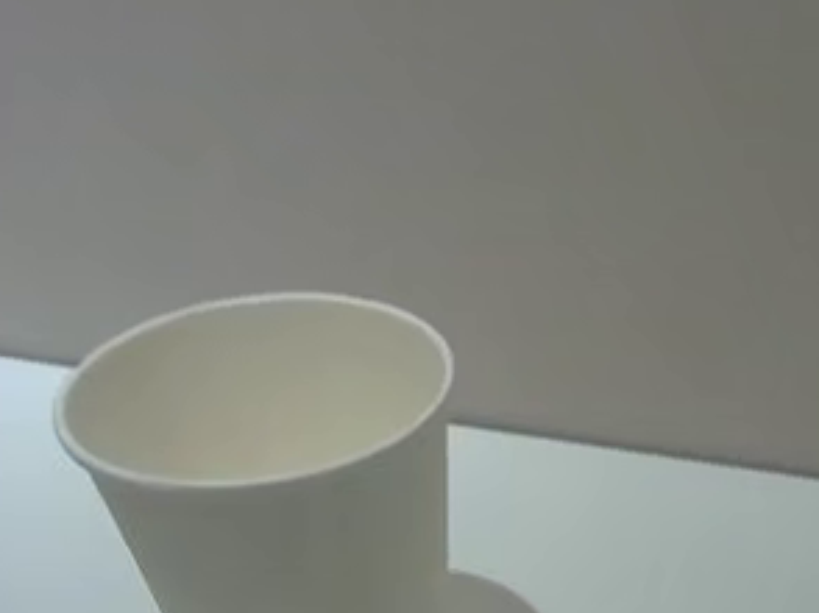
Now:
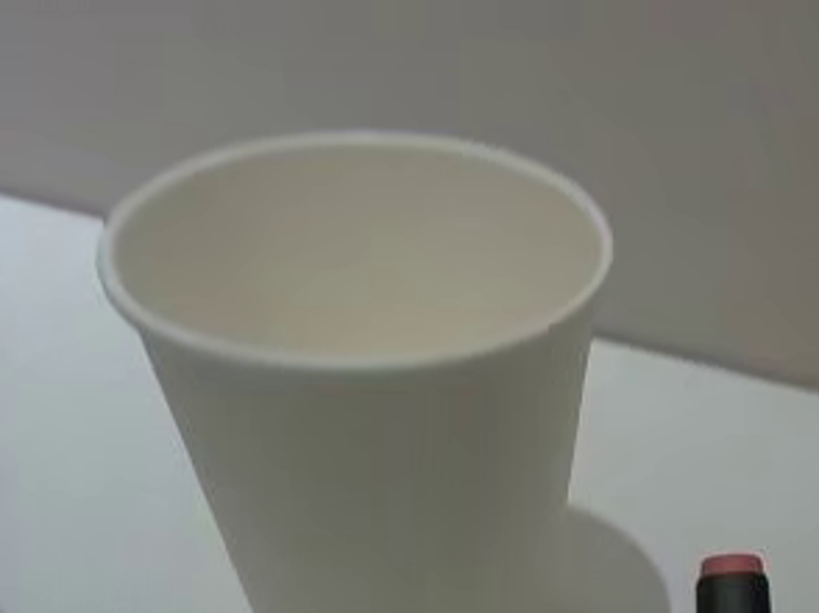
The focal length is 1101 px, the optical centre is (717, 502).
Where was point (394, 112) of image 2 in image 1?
[298, 255]
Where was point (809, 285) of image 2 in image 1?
[661, 369]
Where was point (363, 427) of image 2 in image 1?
[263, 528]
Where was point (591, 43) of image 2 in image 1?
[455, 188]
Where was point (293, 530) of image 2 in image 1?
[220, 611]
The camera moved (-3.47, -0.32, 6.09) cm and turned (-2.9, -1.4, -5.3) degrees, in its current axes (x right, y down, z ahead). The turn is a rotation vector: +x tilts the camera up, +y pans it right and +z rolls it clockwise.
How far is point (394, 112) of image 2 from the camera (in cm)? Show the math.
Same point in image 1: (298, 255)
Lens distortion: small
Without the rotation = (298, 255) rotated by (2.9, 1.4, 5.3) degrees = (350, 161)
Disparity in y = 161 - 112 = 49 px
Pixels from centre = 161 - 502 = -341 px
Depth = (focal length * move down - pixels from centre * move ahead) / disparity = (1101 * (-0.32) - (-341) * 6.09) / 49 = (-352.32 - (-2076.69)) / 49 = 1724.37 / 49 = 35.2 cm
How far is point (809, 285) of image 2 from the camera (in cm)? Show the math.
Same point in image 1: (661, 369)
Lens distortion: small
Without the rotation = (661, 369) rotated by (2.9, 1.4, 5.3) degrees = (703, 309)
Disparity in x = 703 - 809 = -106 px
Pixels from centre = 703 - 717 = -14 px
Depth = (focal length * move right - pixels from centre * move ahead) / disparity = (1101 * (-3.47) - (-14) * 6.09) / (-106) = (-3820.47 - (-85.26)) / (-106) = -3735.21 / (-106) = 35.2 cm
